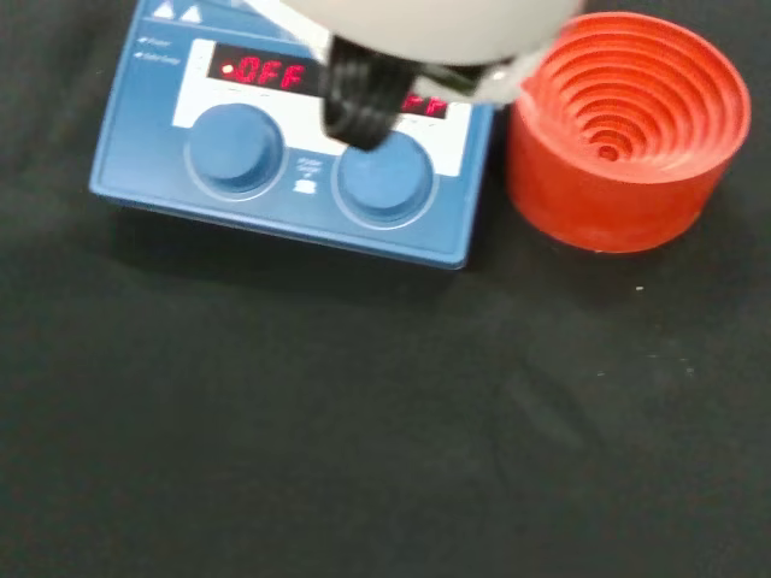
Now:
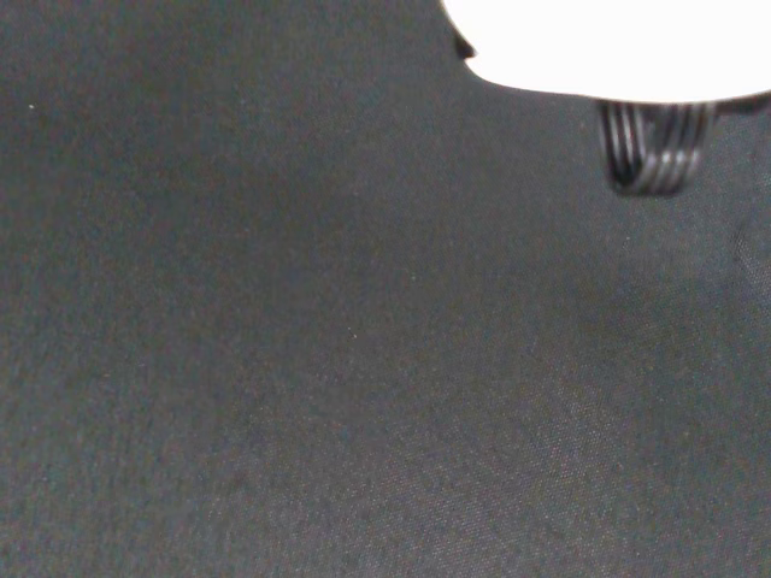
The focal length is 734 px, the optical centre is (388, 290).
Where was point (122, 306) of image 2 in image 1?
[46, 545]
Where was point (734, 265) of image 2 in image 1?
[492, 466]
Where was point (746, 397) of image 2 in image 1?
[514, 562]
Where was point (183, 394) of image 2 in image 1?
out of view
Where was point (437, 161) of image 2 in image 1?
[284, 414]
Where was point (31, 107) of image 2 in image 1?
out of view
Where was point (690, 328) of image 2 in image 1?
[469, 514]
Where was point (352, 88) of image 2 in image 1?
[223, 370]
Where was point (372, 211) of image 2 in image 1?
[238, 453]
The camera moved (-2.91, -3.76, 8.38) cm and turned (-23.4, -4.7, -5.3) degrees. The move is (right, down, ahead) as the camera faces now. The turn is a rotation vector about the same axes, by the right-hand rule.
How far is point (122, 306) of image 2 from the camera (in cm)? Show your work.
Match in image 1: (46, 545)
Lens distortion: small
Without the rotation = (46, 545) rotated by (23.4, 4.7, 5.3) degrees = (124, 206)
Parallax in y = 206 − 306 = -100 px
Pixels from centre = 206 − 290 = -84 px
Depth = (focal length × move down − pixels from centre × move ahead) ÷ parallax = (734 × (-3.76) − (-84) × 8.38) ÷ (-100) = (-2759.84 − (-703.92)) ÷ (-100) = -2055.92 ÷ (-100) = 20.6 cm
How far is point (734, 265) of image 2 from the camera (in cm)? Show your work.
Match in image 1: (492, 466)
Lens distortion: small
Without the rotation = (492, 466) rotated by (23.4, 4.7, 5.3) degrees = (550, 174)
Parallax in x = 550 − 734 = -184 px
Pixels from centre = 550 − 388 = 162 px
Depth = (focal length × move right − pixels from centre × move ahead) ÷ parallax = (734 × (-2.91) − 162 × 8.38) ÷ (-184) = (-2135.94 − 1357.56) ÷ (-184) = -3493.5 ÷ (-184) = 19.0 cm
